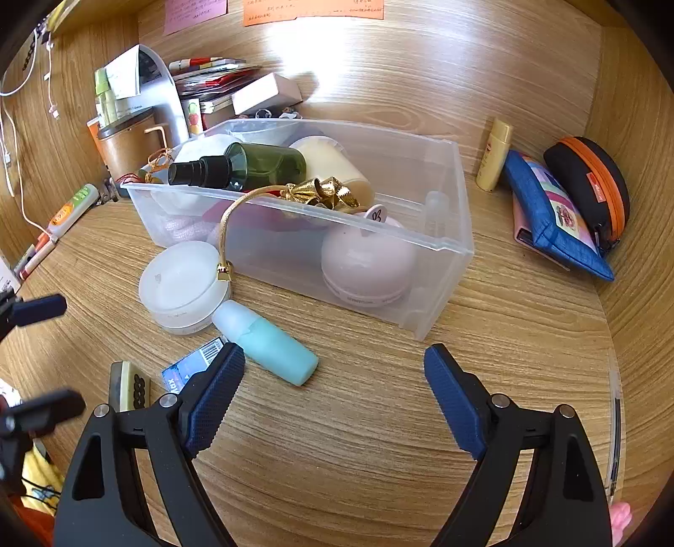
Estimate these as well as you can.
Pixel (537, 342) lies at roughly 15.2 centimeters from the camera.
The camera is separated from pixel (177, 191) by 13.7 centimeters.
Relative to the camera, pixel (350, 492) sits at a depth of 9.7 centimeters.
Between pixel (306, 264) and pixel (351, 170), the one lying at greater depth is pixel (351, 170).
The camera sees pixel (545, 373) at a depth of 13.4 centimeters.
